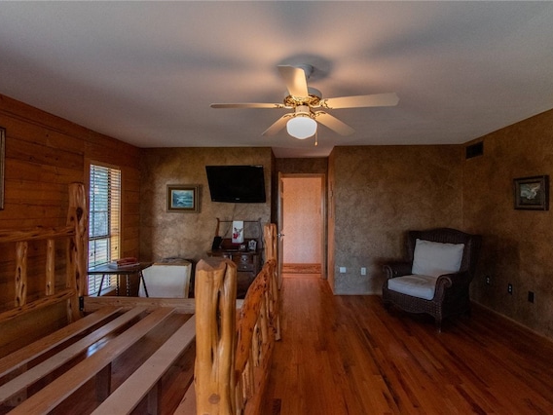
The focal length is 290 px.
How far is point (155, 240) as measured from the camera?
4849 millimetres

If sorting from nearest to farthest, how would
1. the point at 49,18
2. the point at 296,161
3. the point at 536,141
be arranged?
the point at 49,18 < the point at 536,141 < the point at 296,161

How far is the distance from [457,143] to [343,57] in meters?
3.47

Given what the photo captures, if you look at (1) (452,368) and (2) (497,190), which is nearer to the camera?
(1) (452,368)

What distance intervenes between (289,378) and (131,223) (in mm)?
3461

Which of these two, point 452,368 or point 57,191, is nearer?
point 452,368

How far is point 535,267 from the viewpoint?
311 cm

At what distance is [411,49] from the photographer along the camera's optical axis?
1758mm

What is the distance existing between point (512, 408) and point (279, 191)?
157 inches

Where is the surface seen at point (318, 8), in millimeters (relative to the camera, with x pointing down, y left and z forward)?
(-973, -209, 1423)

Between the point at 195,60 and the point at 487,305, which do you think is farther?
the point at 487,305

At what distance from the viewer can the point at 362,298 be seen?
4.43 metres

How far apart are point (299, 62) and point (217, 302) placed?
1.66 metres

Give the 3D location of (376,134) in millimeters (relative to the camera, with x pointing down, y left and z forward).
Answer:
(-984, -1359, 3924)

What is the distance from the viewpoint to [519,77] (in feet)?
7.01

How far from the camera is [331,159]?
5.09 m

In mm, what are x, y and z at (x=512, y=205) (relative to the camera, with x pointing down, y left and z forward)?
(-30, -2876, 3461)

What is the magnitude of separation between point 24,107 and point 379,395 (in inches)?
156

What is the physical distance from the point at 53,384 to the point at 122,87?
82.6 inches

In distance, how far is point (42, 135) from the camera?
303 centimetres

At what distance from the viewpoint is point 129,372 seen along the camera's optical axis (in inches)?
99.5

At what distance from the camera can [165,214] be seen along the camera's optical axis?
15.9 feet

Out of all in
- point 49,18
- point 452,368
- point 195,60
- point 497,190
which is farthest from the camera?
point 497,190
